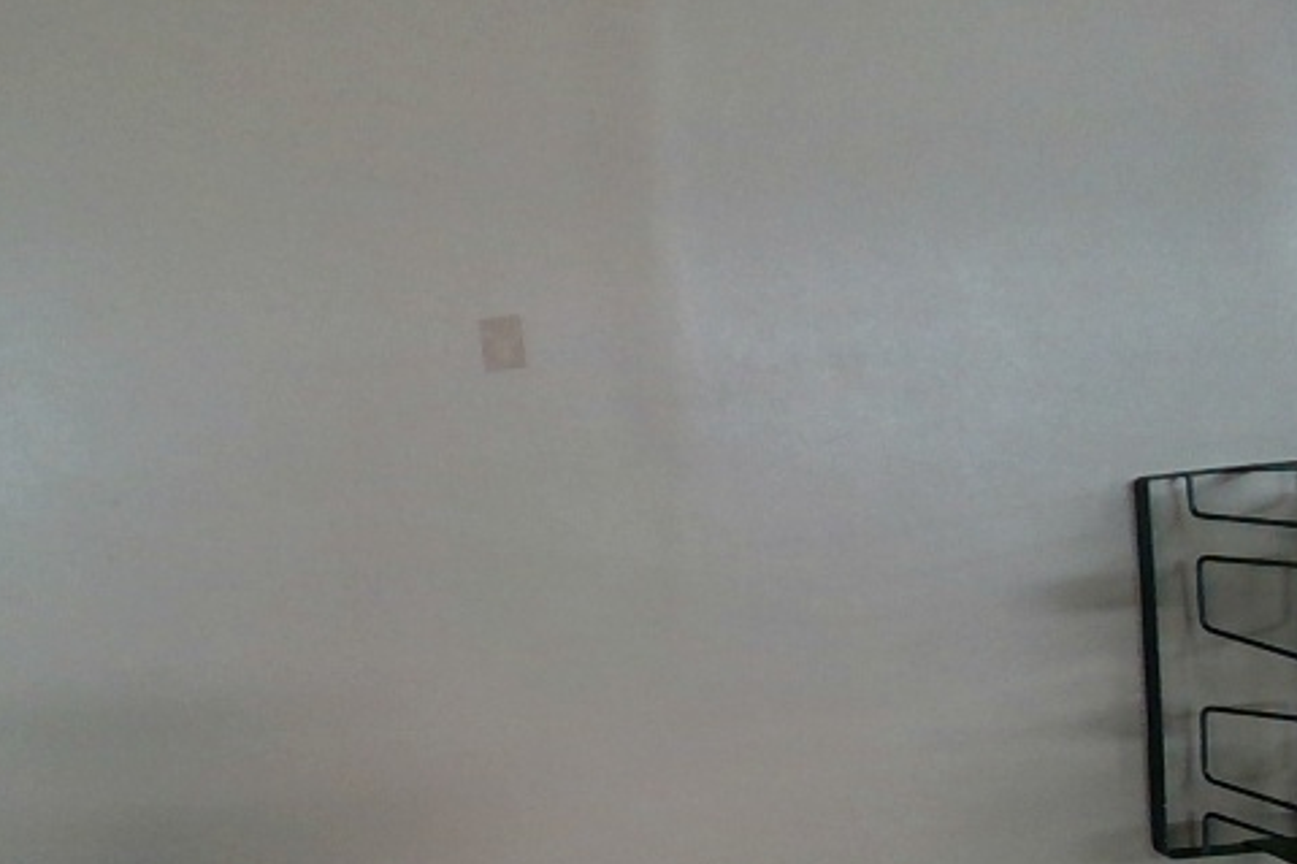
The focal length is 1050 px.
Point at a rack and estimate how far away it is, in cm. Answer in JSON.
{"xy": [1271, 648], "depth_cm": 61.4}
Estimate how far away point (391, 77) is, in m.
0.582
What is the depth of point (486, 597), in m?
0.601
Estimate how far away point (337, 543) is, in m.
0.597
